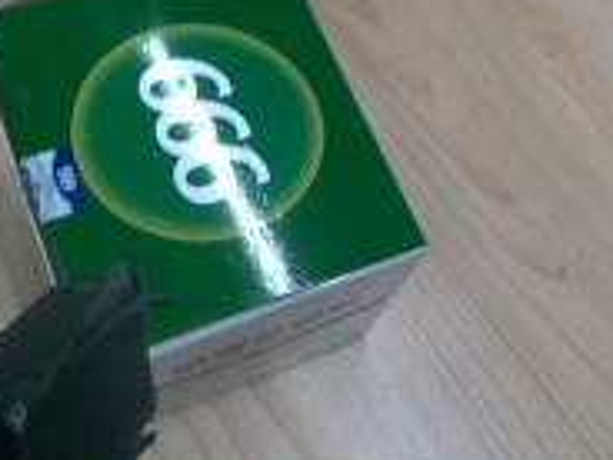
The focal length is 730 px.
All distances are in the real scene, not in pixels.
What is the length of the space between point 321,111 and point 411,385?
0.097 metres

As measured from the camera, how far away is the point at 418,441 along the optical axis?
21.5cm

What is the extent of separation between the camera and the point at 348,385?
219mm

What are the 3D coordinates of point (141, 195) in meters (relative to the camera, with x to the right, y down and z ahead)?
(-0.034, -0.007, 0.154)

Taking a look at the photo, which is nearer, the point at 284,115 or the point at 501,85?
the point at 284,115

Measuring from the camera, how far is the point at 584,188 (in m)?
0.257

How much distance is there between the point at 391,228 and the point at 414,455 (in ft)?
0.291

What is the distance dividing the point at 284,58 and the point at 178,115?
0.095ft

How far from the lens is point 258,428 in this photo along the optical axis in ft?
0.692

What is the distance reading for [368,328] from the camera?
211 mm

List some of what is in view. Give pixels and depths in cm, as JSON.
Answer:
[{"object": "box", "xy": [201, 151], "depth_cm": 15.9}]

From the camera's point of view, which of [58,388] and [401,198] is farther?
[401,198]

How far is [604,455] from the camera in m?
0.220

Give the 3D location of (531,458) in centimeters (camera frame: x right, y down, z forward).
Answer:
(7.0, 7.1, 21.7)

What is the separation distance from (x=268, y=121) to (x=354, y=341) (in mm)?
85

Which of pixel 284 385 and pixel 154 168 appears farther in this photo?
pixel 284 385

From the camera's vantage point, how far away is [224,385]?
0.651 feet

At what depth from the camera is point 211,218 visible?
0.503 feet
